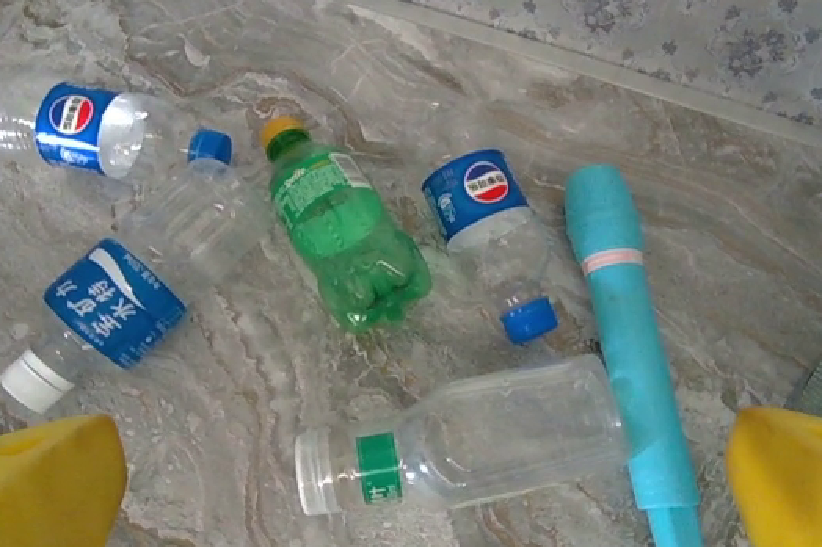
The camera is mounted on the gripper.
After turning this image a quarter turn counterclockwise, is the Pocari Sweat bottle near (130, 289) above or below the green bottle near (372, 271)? Below
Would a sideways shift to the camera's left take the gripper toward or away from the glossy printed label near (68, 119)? Toward
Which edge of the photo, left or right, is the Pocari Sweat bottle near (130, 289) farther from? Right
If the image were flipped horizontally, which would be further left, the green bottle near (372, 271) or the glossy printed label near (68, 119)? The green bottle
